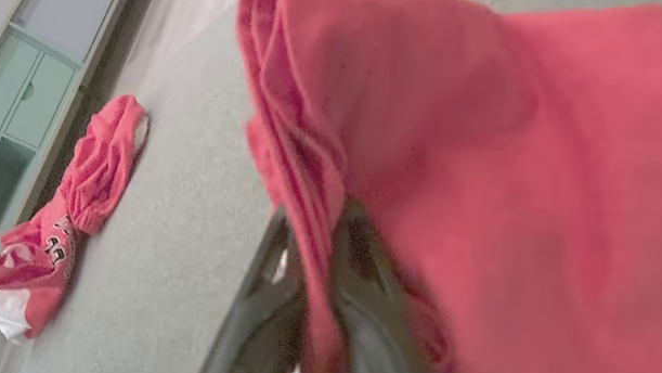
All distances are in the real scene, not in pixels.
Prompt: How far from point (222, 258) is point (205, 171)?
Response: 3.0 inches

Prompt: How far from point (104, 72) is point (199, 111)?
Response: 103.1 inches

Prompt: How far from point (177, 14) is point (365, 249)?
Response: 88.8 inches

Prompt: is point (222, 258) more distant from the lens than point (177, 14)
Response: nope

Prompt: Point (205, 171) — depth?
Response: 12.7 inches

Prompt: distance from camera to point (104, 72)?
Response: 106.6 inches

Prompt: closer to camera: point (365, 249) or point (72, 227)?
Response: point (365, 249)

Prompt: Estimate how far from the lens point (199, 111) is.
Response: 15.1 inches

